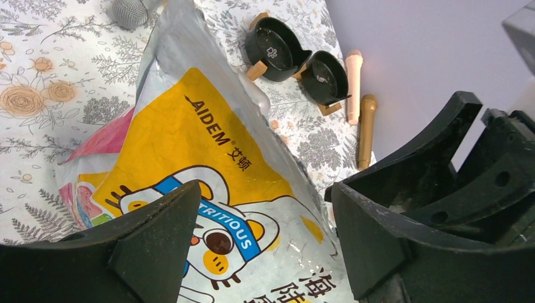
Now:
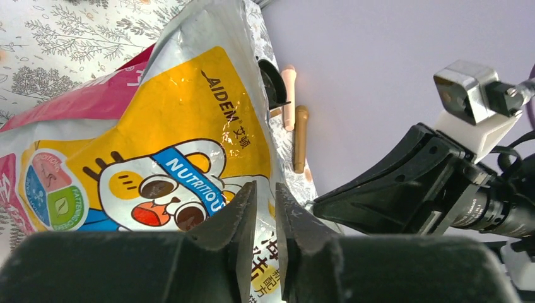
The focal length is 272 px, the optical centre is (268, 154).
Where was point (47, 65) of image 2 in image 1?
[109, 94]
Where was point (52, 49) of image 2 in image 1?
[113, 78]
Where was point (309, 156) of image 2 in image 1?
[376, 149]
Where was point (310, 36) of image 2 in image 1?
[378, 14]
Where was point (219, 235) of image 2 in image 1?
on the gripper
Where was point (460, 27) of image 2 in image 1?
out of view
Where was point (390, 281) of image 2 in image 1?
on the gripper
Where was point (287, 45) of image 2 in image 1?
[352, 27]
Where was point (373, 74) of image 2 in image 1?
[458, 52]
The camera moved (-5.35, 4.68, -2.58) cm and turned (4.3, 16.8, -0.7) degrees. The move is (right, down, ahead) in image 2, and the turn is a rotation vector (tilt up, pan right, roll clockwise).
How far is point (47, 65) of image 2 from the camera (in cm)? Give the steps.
Same point in image 1: (109, 94)
Lens distortion: small
Corrected for the turn = (109, 94) rotated by (-4.3, -16.8, 0.7) degrees = (-20, 99)
Parallax in x = -20 - 47 = -67 px
Pixels from centre = -20 - 268 = -288 px
Depth = (focal length * move right - pixels from centre * move ahead) / parallax = (272 * (-5.35) - (-288) * (-2.58)) / (-67) = (-1455.2 - 743.04) / (-67) = -2198.24 / (-67) = 32.8 cm
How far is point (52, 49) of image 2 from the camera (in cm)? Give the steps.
Same point in image 1: (113, 78)
Lens distortion: small
Corrected for the turn = (113, 78) rotated by (-4.3, -16.8, 0.7) degrees = (-12, 80)
Parallax in x = -12 - 52 = -64 px
Pixels from centre = -12 - 268 = -280 px
Depth = (focal length * move right - pixels from centre * move ahead) / parallax = (272 * (-5.35) - (-280) * (-2.58)) / (-64) = (-1455.2 - 722.4) / (-64) = -2177.6 / (-64) = 34.0 cm
